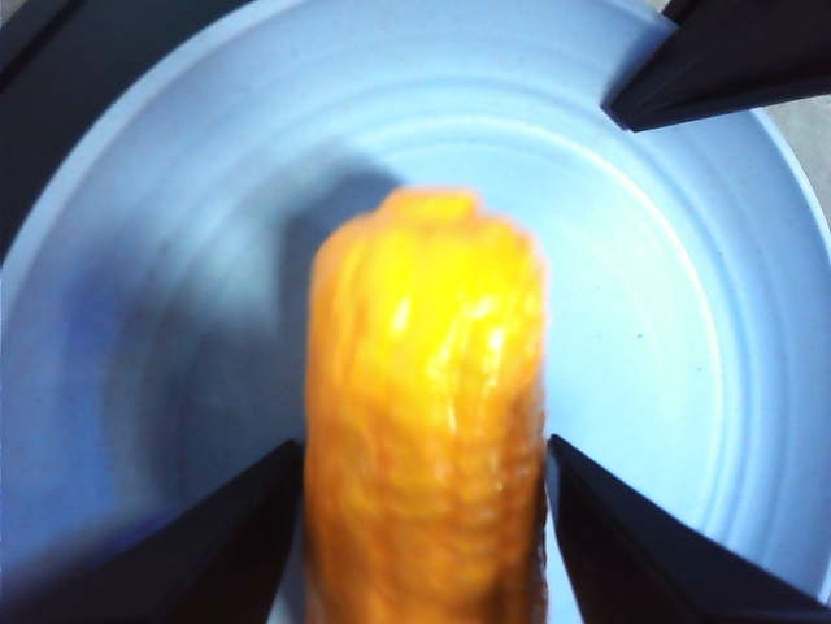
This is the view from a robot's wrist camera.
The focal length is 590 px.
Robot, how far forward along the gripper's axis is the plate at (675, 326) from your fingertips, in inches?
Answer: Approximately 2.3 inches.
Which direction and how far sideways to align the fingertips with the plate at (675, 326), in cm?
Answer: Right by 7.3 centimetres.
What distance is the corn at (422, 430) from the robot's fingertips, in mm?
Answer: Approximately 23 millimetres.
